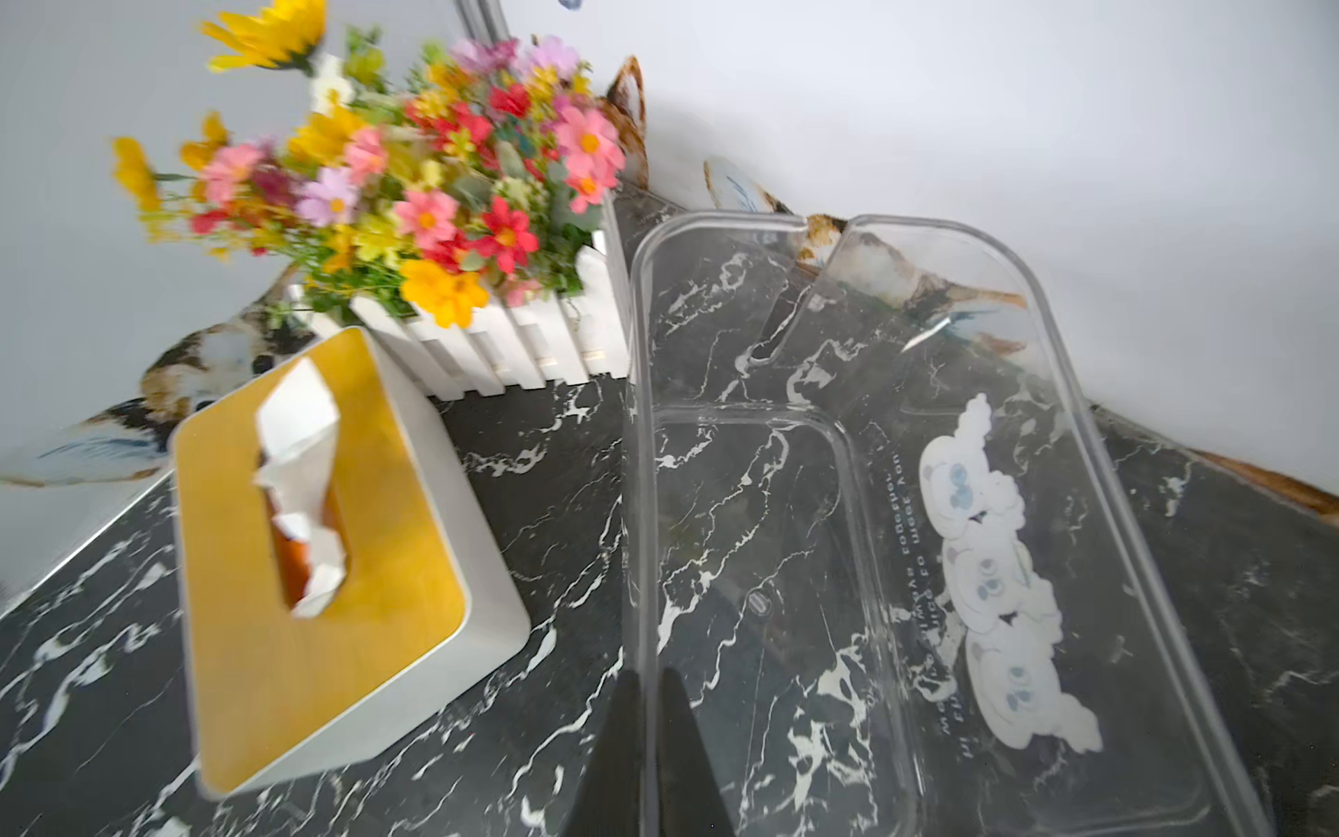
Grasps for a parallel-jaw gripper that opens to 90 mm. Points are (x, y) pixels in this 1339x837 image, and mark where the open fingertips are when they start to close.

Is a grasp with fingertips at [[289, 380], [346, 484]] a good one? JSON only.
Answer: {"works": false, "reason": "slips"}

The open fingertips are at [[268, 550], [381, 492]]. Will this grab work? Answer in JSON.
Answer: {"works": true}

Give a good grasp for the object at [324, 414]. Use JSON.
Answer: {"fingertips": [[271, 504], [386, 428]]}

